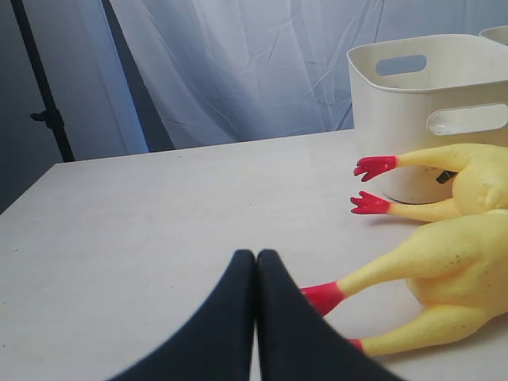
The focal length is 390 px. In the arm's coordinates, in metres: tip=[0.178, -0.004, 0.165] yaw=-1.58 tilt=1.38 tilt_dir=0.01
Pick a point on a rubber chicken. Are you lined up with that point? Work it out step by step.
Rubber chicken: pixel (452, 262)
Going straight down, the gripper lands: below the picture
Offset right in the picture ≈ 0.126 m
Offset up in the picture ≈ 0.117 m
Picture right, in the arm's axes = (cos(yaw), sin(yaw)) = (cos(-1.58), sin(-1.58)) = (-0.009, -1.000)
Picture up, in the arm's axes = (-sin(yaw), cos(yaw)) = (1.000, -0.009)
Move = offset right × picture right + offset up × picture up = 0.126 × (-0.009, -1.000) + 0.117 × (1.000, -0.009) = (0.116, -0.127) m
New position = tip + move = (0.178, -0.004) + (0.116, -0.127) = (0.294, -0.131) m
Length of the move = √(0.116² + (-0.127)²) = 0.172 m
Lined up (within 0.02 m)? 0.172 ≥ 0.02, so no
